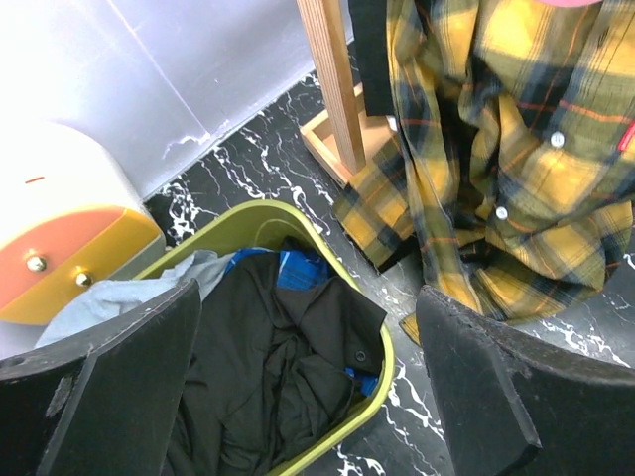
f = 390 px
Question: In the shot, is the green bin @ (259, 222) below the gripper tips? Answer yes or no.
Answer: No

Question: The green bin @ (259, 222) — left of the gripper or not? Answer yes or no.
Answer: Yes

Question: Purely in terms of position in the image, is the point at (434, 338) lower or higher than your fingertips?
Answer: Lower

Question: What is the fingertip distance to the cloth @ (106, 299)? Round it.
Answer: Around 0.37m

